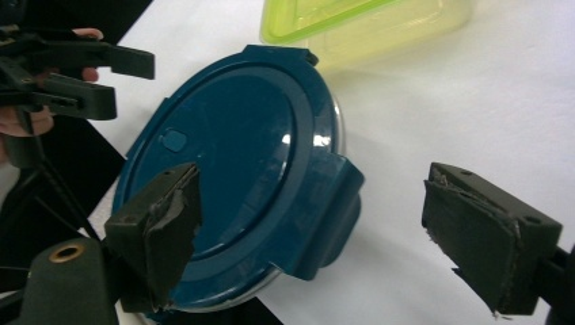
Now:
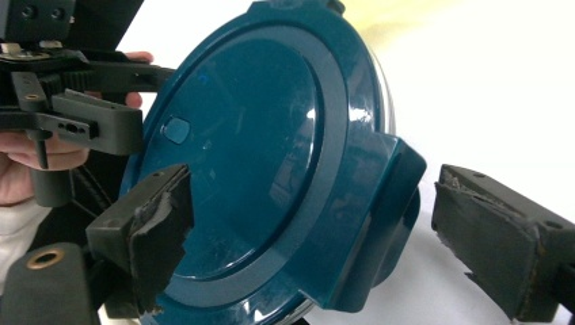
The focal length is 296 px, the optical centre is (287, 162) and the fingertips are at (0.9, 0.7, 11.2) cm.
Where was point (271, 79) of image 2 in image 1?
[259, 108]
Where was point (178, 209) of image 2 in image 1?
[188, 207]
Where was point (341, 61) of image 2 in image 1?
[311, 100]
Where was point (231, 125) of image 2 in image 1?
[222, 140]
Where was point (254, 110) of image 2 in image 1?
[243, 130]
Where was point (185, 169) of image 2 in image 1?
[194, 168]
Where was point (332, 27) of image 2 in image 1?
[307, 75]
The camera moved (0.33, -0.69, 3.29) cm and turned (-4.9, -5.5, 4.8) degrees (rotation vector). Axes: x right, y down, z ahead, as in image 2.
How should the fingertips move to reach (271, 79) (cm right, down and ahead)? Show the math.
In image 1: (259, 108)
Lens distortion: small, but the parallax is too slight for a reliable depth
Estimated depth ≈ 11.7 cm
Right of the camera = (x - centre x) × depth / focal length = (271 - 287) × 11.7 / 296 = -0.6 cm
Down from the camera = (y - centre y) × depth / focal length = (79 - 162) × 11.7 / 296 = -3.3 cm
Offset = (right, down, depth) - fingertips = (-0.6, -3.3, 11.7) - (0.9, 0.7, 11.2) = (-1.5, -4.0, 0.5) cm
Would the fingertips close on that exact spot? no
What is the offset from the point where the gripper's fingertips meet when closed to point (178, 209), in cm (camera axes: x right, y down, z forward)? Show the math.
In image 1: (188, 207)
Lens distortion: small
With the camera's turn undone = (188, 207) rotated by (4.9, 5.5, -4.8) degrees = (222, 187)
Disparity in x = 222 - 178 = 44 px
Pixels from centre = 222 - 287 = -65 px
Depth = (focal length × move right - pixels from centre × move ahead) / disparity = (296 × 0.33 - (-65) × 3.29) / 44 = (97.68 - (-213.85)) / 44 = 311.53 / 44 = 7.1 cm
Right of the camera = (x - centre x) × depth / focal length = (178 - 287) × 7.1 / 296 = -2.6 cm
Down from the camera = (y - centre y) × depth / focal length = (209 - 162) × 7.1 / 296 = 1.1 cm
Offset = (right, down, depth) - fingertips = (-2.6, 1.1, 7.1) - (0.9, 0.7, 11.2) = (-3.5, 0.4, -4.1) cm
Would the fingertips close on that exact spot? maybe
